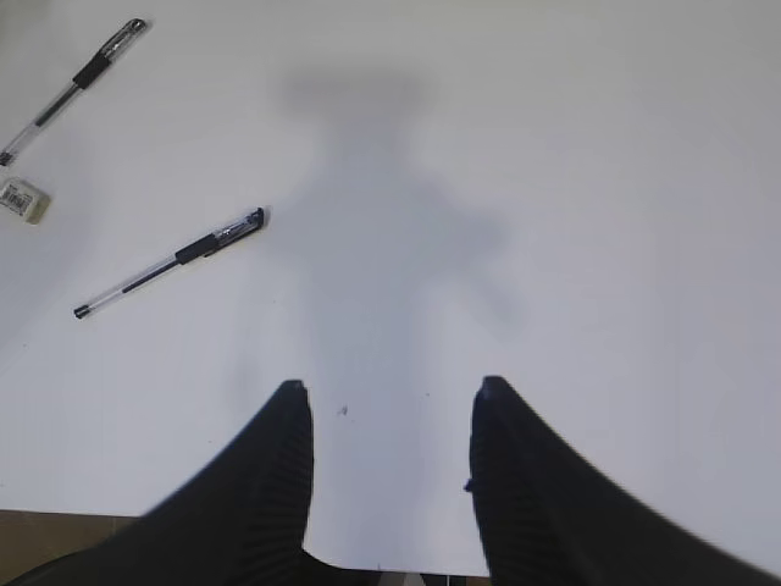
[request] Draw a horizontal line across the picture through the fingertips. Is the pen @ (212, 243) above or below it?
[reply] Above
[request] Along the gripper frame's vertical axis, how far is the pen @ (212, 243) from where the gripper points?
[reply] Down 8.3 centimetres
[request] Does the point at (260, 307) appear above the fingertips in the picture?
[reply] Yes
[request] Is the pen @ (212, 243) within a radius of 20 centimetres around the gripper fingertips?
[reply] No
